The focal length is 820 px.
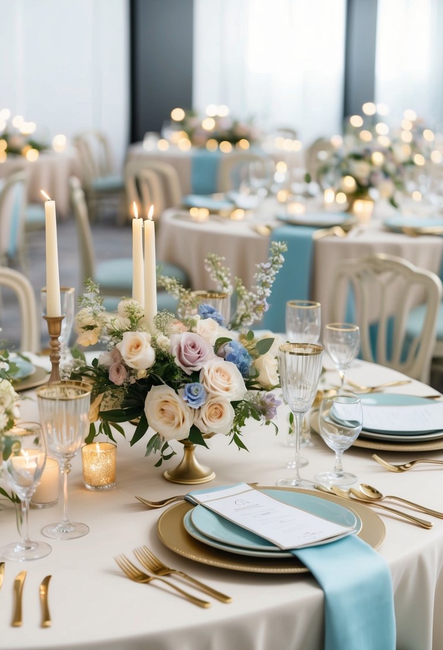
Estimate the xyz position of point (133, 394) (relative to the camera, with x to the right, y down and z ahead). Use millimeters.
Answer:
(-148, 117, 1385)

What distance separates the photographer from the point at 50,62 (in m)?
10.8

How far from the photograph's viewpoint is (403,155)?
4.61 meters

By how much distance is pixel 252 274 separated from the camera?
4.01m

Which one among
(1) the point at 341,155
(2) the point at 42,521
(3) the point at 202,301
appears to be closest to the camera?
(2) the point at 42,521

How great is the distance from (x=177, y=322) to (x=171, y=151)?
24.7 feet

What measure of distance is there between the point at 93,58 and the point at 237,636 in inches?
437

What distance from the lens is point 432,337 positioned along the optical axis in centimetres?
304

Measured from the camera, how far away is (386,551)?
121 centimetres

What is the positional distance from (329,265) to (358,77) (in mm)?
11397

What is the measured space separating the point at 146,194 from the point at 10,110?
6025mm

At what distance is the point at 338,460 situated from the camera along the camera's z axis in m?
1.48

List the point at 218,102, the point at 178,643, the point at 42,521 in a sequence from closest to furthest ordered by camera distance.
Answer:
the point at 178,643 → the point at 42,521 → the point at 218,102

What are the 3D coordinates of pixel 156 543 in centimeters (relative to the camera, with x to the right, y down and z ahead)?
(-10, 33, 123)

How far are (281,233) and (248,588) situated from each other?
2.95m

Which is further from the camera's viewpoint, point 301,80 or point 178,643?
point 301,80

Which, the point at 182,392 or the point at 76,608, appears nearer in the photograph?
the point at 76,608

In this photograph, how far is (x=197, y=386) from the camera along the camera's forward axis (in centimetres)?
133

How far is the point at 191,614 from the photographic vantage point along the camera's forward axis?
105 centimetres

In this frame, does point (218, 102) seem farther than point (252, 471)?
Yes

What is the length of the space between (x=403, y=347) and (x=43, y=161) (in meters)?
4.83

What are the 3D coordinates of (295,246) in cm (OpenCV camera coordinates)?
(35, -37, 389)

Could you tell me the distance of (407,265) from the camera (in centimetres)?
288
